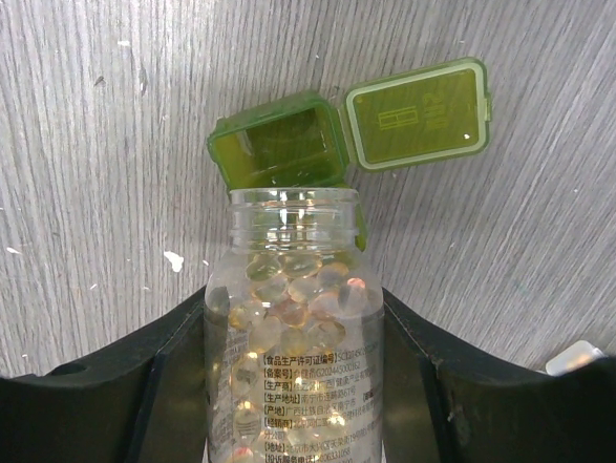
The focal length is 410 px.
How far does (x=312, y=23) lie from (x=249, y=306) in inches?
3.52

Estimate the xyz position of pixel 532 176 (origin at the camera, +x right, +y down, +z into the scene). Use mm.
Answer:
(91, -22, 167)

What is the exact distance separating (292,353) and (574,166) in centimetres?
14.2

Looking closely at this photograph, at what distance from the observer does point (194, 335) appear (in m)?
0.105

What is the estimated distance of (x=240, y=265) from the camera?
108 millimetres

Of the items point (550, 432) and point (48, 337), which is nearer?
point (550, 432)

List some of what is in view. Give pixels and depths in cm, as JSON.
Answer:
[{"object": "olive green pill case", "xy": [280, 143], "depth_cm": 14.3}]

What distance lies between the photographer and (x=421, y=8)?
0.131 m

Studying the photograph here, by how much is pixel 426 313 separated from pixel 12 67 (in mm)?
191

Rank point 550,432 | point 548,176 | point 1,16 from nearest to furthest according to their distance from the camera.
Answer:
point 550,432 → point 1,16 → point 548,176

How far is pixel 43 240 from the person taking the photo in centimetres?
15.9

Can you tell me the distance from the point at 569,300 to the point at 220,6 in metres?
0.206

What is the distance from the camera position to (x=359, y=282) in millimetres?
108

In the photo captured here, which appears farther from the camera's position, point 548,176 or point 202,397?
point 548,176

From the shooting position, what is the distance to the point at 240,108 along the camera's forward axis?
141 mm

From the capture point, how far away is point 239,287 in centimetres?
10.4

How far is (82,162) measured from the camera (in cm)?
14.4

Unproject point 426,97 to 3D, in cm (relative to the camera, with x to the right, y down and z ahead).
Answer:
(3.4, -3.9, 12.1)
